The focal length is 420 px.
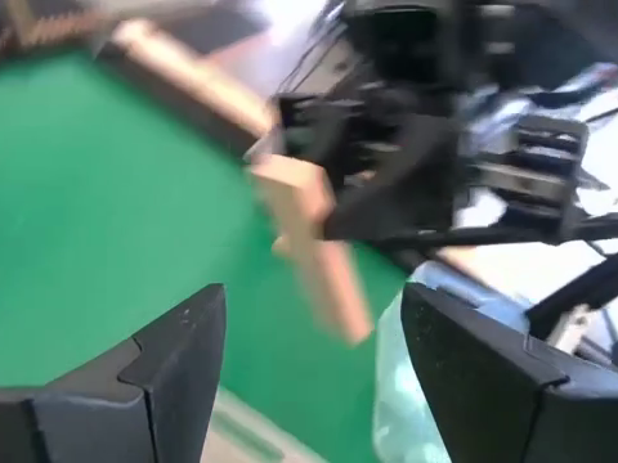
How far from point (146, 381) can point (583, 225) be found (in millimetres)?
525

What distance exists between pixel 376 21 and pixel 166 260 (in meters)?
0.284

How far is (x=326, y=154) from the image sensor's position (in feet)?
0.769

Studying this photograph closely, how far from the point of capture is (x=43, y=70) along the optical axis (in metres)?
0.493

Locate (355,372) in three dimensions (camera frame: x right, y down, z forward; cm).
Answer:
(4.6, 14.1, 42.0)

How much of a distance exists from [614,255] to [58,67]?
2.315 feet

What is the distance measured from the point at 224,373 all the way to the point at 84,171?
25.7 cm

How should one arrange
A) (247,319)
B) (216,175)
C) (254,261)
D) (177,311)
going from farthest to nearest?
(216,175) > (254,261) > (247,319) > (177,311)

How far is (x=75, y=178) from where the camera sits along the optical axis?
0.407 metres

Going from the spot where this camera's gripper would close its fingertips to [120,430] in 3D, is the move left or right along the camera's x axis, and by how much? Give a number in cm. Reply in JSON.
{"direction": "left", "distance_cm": 2.4}

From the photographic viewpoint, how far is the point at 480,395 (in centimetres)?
7.6

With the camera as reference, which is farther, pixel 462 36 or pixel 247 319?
pixel 247 319

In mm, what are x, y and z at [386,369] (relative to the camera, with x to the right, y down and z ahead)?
(74, 134, 409)

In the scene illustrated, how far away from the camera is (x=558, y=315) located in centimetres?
52.9

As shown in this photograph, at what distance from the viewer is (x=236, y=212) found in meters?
0.497

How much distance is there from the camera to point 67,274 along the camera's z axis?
13.17 inches

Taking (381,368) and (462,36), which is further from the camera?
(381,368)

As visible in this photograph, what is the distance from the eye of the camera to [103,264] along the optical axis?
0.359m

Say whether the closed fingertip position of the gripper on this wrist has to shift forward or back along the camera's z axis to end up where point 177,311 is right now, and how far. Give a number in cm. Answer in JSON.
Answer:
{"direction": "back", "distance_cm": 2.4}

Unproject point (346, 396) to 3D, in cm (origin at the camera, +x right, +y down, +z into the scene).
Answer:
(3.5, 15.6, 39.4)

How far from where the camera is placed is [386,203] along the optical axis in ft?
0.674

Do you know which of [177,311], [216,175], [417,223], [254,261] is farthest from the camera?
[216,175]

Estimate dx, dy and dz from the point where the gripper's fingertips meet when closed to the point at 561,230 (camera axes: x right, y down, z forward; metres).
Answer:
(0.120, -0.020, 0.099)

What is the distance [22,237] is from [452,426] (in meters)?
0.373

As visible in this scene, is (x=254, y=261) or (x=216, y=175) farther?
(x=216, y=175)

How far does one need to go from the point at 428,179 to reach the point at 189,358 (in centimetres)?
15.9

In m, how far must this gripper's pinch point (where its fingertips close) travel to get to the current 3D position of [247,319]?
0.301
